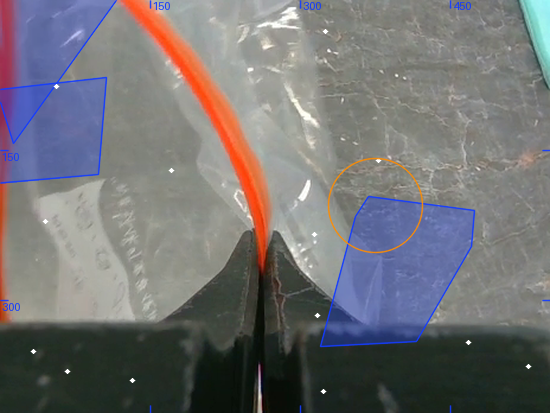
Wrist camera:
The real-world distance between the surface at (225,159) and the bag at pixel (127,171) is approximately 7.0 centimetres.
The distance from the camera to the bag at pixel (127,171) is 31.7 centimetres.
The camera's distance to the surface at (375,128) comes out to 36.7 centimetres.
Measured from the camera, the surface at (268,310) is 9.0 centimetres away.
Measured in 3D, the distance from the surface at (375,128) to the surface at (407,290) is 12.7 centimetres.
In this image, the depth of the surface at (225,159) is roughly 33.6 centimetres.
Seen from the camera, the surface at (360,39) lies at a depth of 37.9 centimetres.
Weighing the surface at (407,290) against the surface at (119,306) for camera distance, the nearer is the surface at (119,306).
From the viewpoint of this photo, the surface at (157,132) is 32.6 centimetres away.
